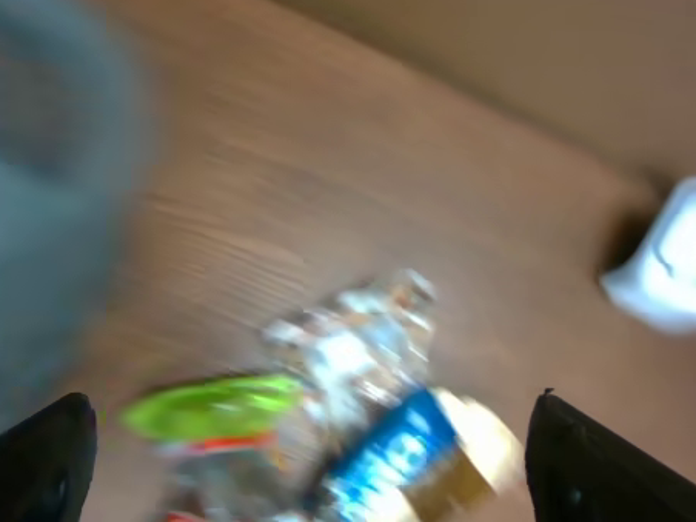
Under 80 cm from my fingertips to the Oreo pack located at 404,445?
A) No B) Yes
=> B
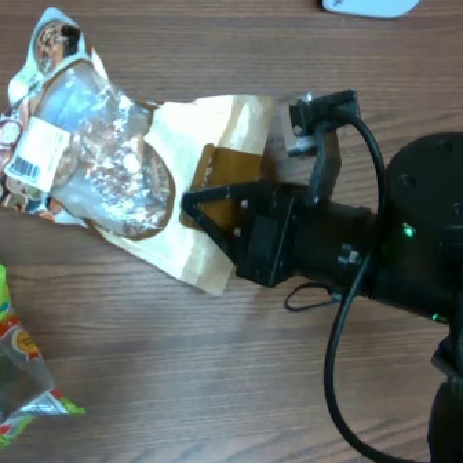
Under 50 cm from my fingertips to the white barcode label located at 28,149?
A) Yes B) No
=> A
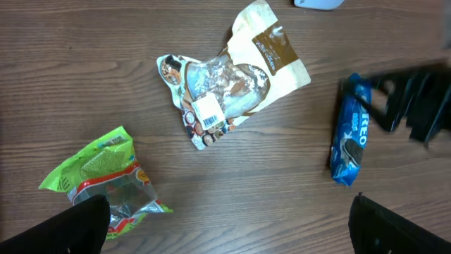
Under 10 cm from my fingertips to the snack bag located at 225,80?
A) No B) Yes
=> A
